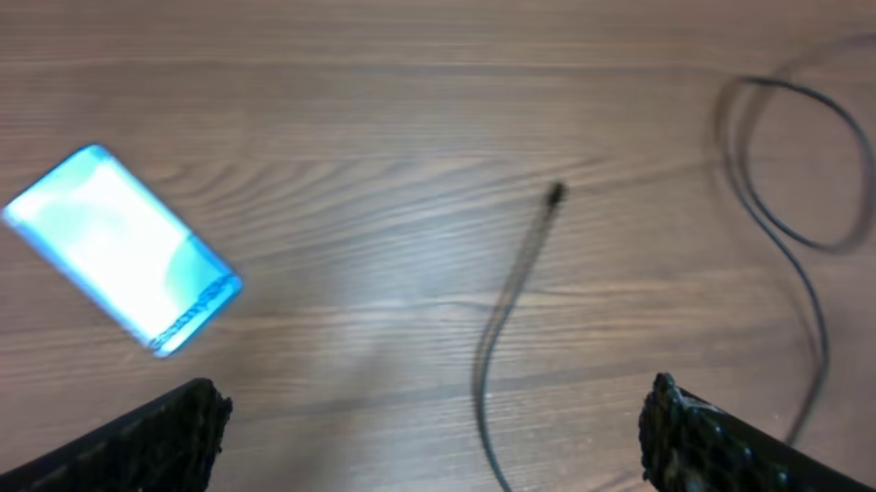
- Not the length, the width: how wide is the phone? [centimeters] Tell me briefly.
- About 8.4 centimetres, judging by the image.
- What's the z-distance of the phone from the camera? [centimeters] Tell me briefly.
- The camera is 32.1 centimetres from the phone.
- The phone — real length? [centimeters] Tell me briefly.
- Roughly 15.7 centimetres at its longest.
